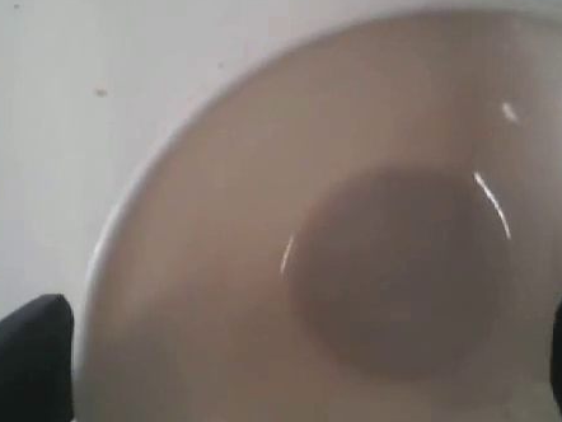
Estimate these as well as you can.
Can you tell how far the spot at (129, 134) is from the camera, in mm? Digits only.

151

Distance from camera: which is greater, the spot at (94, 54) or the spot at (41, 313)?

spot at (94, 54)

How much distance separates the camera from the spot at (69, 261), in mm? Digits only.

157

The spot at (43, 271) — depth, in mm? Digits only.

158

Judging from the image, how far is the spot at (41, 313) from the spot at (94, 54), in mm? Digits only.

67

Find the distance between the spot at (70, 103) and the spot at (129, 134). In mm, please. Digits only.

15

